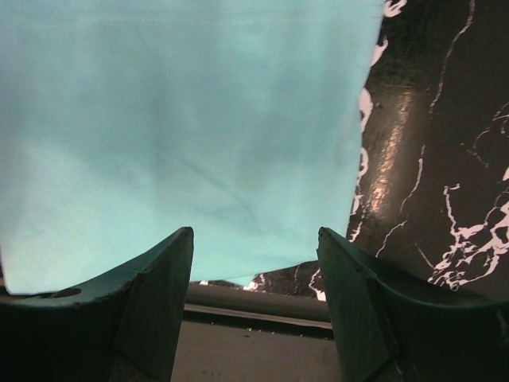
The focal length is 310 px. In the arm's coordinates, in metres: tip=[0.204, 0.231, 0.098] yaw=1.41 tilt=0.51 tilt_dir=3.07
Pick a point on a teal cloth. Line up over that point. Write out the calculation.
Teal cloth: pixel (157, 117)
Where the gripper would land: (259, 195)
Error right in the image ≈ -0.058 m
Error up in the image ≈ 0.050 m
Image right, in the arm's axes = (cos(yaw), sin(yaw)) = (cos(1.41), sin(1.41)) = (0.160, 0.987)
Image up, in the arm's axes = (-sin(yaw), cos(yaw)) = (-0.987, 0.160)
Move = error right · image right + error up · image up = -0.058 · (0.160, 0.987) + 0.050 · (-0.987, 0.160) = (-0.059, -0.049) m
Goal = tip + move = (0.204, 0.231) + (-0.059, -0.049) = (0.145, 0.182) m
Distance to move = √((-0.059)² + (-0.049)²) = 0.077 m
Already lined up (within 0.02 m)? 0.077 ≥ 0.02, so no
